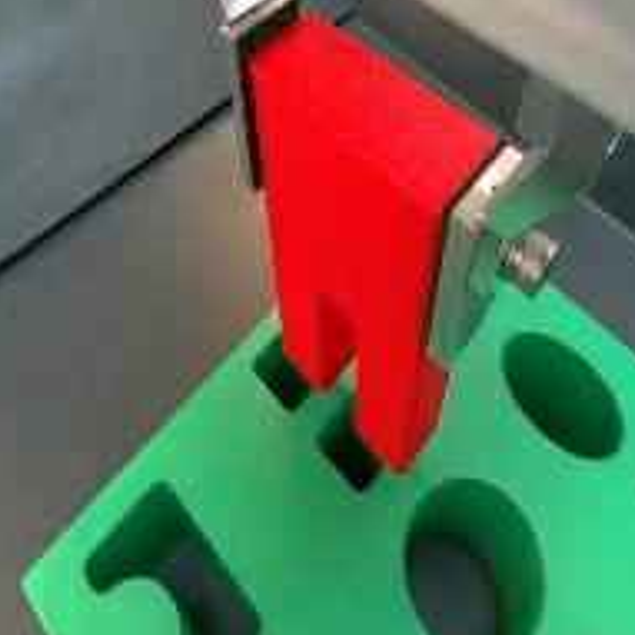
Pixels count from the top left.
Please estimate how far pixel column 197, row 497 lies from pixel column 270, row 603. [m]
0.043 m
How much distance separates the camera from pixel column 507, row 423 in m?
0.218 m
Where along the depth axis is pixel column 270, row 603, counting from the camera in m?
0.186 m
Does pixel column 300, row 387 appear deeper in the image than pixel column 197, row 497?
yes
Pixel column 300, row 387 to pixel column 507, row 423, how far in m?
0.100 m
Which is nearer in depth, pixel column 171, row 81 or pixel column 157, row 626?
pixel column 157, row 626
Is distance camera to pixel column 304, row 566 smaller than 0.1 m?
no
